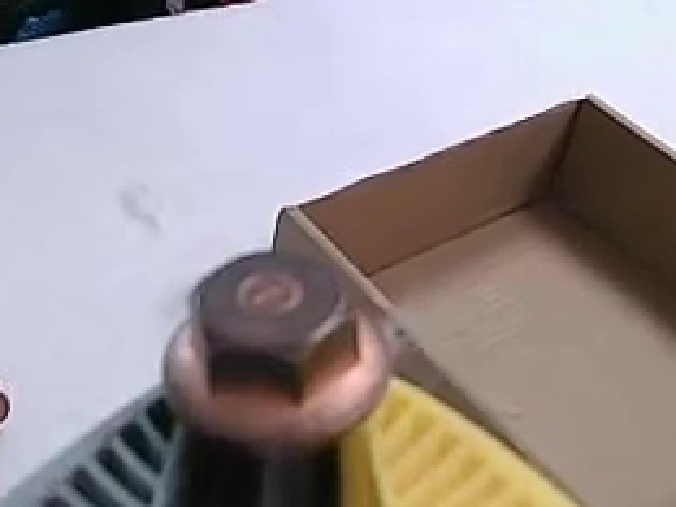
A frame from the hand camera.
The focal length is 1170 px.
(1) Let's figure out how wide the hex-headed bolt seen at [274, 321] is. Report lengths in centimeters. Leave out the unit.
Solution: 1.5
(2) From this vantage point, how far off is the hex-headed bolt seen at [274, 321]? Report lengths in centimeters. Leave out the unit.
Solution: 11.2
